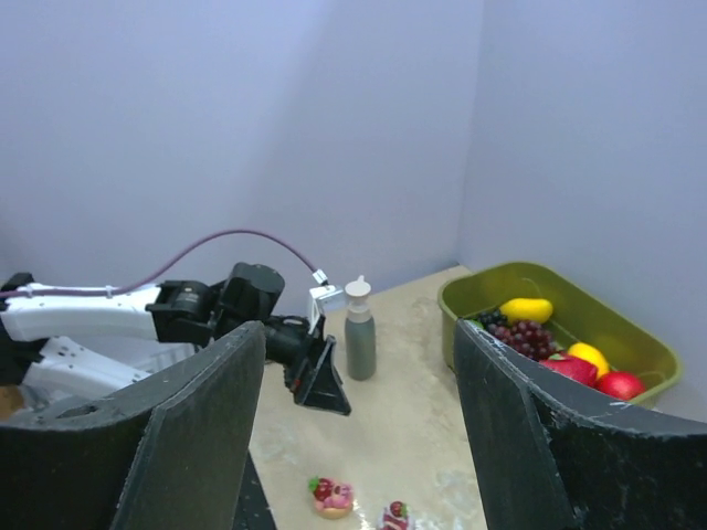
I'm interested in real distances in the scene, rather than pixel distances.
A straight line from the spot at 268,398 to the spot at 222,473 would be 80.2 cm long.
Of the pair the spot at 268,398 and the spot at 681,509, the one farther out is the spot at 268,398.
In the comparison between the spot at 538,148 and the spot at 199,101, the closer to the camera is the spot at 199,101.
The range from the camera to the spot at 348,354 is 87.1 cm.
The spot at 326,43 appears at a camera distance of 79.9 cm.
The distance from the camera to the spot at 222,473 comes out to 10.1 cm.
